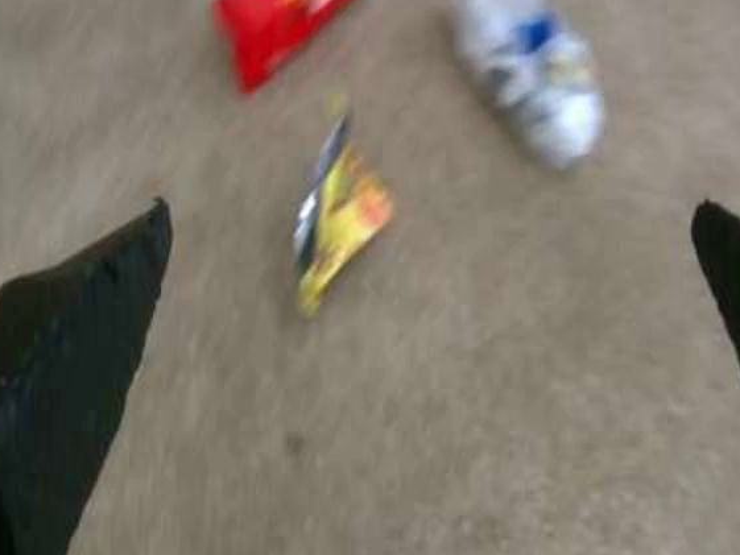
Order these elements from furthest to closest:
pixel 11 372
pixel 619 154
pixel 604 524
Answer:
pixel 619 154, pixel 604 524, pixel 11 372

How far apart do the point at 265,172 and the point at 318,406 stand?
0.126 metres

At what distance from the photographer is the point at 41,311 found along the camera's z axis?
8.8 centimetres

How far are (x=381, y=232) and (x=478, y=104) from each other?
0.124m

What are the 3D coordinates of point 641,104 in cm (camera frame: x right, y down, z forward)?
(22.1, -10.5, 50.8)

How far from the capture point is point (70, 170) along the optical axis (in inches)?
15.27

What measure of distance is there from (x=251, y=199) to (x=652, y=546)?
0.271m

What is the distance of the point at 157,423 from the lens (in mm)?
328

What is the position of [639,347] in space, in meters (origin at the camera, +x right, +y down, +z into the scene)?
(0.169, 0.032, 0.400)

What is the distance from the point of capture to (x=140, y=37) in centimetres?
43.8

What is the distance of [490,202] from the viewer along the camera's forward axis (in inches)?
16.93

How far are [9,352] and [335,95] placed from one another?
1.243ft

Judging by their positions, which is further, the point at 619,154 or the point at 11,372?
the point at 619,154

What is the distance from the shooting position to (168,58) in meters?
0.435

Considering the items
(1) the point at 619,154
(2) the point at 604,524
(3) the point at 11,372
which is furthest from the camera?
(1) the point at 619,154

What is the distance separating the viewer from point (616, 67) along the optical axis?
1.716 feet

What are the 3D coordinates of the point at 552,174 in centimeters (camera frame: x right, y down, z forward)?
(13.1, -5.6, 45.3)

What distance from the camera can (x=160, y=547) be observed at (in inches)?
11.98

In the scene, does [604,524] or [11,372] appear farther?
[604,524]

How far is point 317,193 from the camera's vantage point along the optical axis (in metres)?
0.385

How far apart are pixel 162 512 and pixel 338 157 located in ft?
0.612

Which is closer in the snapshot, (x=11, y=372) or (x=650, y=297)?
(x=11, y=372)

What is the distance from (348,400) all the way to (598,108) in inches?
11.12
